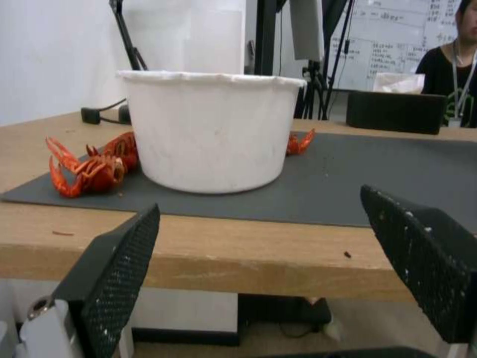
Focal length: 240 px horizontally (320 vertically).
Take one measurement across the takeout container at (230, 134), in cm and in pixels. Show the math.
True size ≈ 17.2 cm
Opposite edges: (133, 130), (288, 137)
Size in pixels = √((288 - 133)² + (137 - 130)²) = 155 px
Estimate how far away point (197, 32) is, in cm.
70.0
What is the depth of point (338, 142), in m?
0.504
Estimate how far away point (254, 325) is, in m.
1.109
